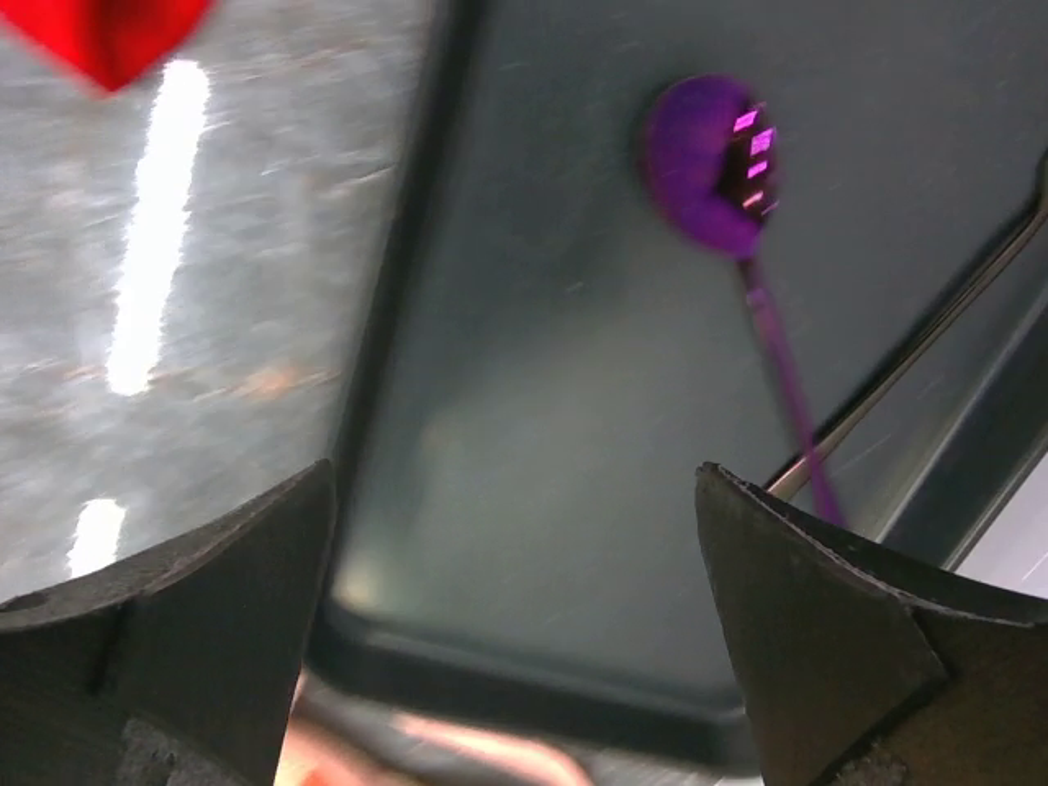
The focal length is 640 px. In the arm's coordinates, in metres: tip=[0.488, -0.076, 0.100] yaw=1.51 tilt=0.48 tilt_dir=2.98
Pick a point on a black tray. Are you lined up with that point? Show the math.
Black tray: pixel (562, 359)
Going straight down, the gripper lands at: (501, 359)
Gap right in the picture ≈ 0.022 m
Gap up in the picture ≈ 0.000 m
Picture right, in the arm's axes = (cos(yaw), sin(yaw)) = (cos(1.51), sin(1.51)) = (0.061, 0.998)
Picture up, in the arm's axes = (-sin(yaw), cos(yaw)) = (-0.998, 0.061)
Move = gap right × picture right + gap up × picture up = 0.022 × (0.061, 0.998) + 0.000 × (-0.998, 0.061) = (0.001, 0.022) m
Target = tip + move = (0.488, -0.076) + (0.001, 0.022) = (0.489, -0.054) m
Distance to move = √(0.001² + 0.022²) = 0.022 m
Lined up (within 0.02 m)? 0.022 ≥ 0.02, so no
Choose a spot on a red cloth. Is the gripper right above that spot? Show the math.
Red cloth: pixel (110, 41)
Going straight down, the gripper lands at: (501, 359)
Gap right in the picture ≈ -0.105 m
Gap up in the picture ≈ 0.100 m
Picture right, in the arm's axes = (cos(yaw), sin(yaw)) = (cos(1.51), sin(1.51)) = (0.061, 0.998)
Picture up, in the arm's axes = (-sin(yaw), cos(yaw)) = (-0.998, 0.061)
Move = gap right × picture right + gap up × picture up = -0.105 × (0.061, 0.998) + 0.100 × (-0.998, 0.061) = (-0.106, -0.099) m
Target = tip + move = (0.488, -0.076) + (-0.106, -0.099) = (0.382, -0.175) m
Distance to move = √((-0.106)² + (-0.099)²) = 0.145 m
Lined up (within 0.02 m)? 0.145 ≥ 0.02, so no
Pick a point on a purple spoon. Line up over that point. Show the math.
Purple spoon: pixel (708, 131)
Going straight down, the gripper lands at: (501, 359)
Gap right in the picture ≈ 0.063 m
Gap up in the picture ≈ 0.076 m
Picture right, in the arm's axes = (cos(yaw), sin(yaw)) = (cos(1.51), sin(1.51)) = (0.061, 0.998)
Picture up, in the arm's axes = (-sin(yaw), cos(yaw)) = (-0.998, 0.061)
Move = gap right × picture right + gap up × picture up = 0.063 × (0.061, 0.998) + 0.076 × (-0.998, 0.061) = (-0.072, 0.068) m
Target = tip + move = (0.488, -0.076) + (-0.072, 0.068) = (0.416, -0.008) m
Distance to move = √((-0.072)² + 0.068²) = 0.099 m
Lined up before moving (within 0.02 m)? 0.099 ≥ 0.02, so no
